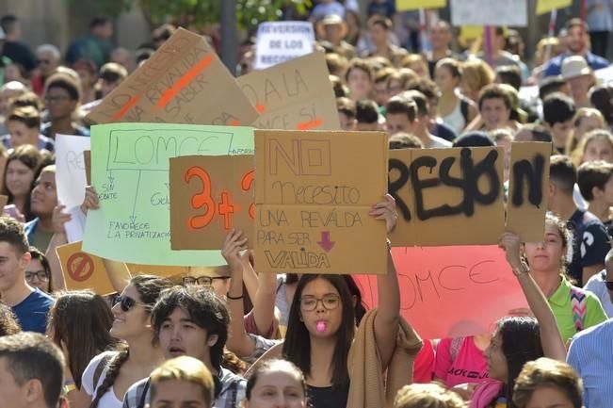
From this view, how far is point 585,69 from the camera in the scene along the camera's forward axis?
2719 cm

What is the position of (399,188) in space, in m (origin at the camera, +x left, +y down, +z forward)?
(-0.39, -0.06, 13.87)

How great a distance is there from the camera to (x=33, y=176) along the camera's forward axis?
792 inches

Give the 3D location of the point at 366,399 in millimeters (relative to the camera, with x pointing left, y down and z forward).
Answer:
(-231, 746, 12742)

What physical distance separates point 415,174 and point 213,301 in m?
1.37

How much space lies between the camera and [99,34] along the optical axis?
1644 inches

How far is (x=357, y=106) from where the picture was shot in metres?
22.8

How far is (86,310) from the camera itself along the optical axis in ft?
46.1

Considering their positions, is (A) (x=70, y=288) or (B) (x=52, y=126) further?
(B) (x=52, y=126)

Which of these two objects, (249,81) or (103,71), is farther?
(103,71)

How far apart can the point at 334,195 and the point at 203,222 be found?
114 cm

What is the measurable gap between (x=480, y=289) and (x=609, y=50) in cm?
3162

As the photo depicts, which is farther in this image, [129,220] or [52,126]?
[52,126]

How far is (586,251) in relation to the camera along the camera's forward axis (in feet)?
55.3

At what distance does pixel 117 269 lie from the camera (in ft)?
52.4

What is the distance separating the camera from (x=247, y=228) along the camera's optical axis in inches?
563

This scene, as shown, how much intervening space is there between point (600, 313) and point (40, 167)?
6486 mm

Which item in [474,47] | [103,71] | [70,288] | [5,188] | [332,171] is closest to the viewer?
[332,171]

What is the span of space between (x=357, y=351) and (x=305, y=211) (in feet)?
2.37

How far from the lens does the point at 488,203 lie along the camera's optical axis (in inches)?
539

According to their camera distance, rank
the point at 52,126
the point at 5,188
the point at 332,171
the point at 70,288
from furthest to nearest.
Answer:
the point at 52,126 → the point at 5,188 → the point at 70,288 → the point at 332,171

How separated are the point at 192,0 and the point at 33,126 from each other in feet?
48.9

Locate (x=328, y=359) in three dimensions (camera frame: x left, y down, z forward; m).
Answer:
(-0.09, 0.62, 13.23)
